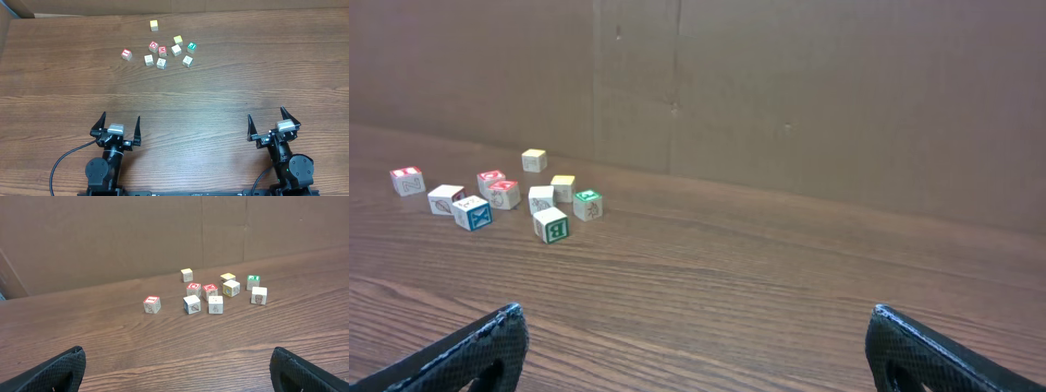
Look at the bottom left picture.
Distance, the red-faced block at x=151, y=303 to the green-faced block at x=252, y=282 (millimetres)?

Approximately 260 mm.

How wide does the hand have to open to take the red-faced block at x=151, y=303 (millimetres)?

Something like 39 mm.

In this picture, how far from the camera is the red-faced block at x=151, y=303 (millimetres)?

Roughly 410 mm from the viewpoint.

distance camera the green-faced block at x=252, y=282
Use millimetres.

450 mm from the camera.

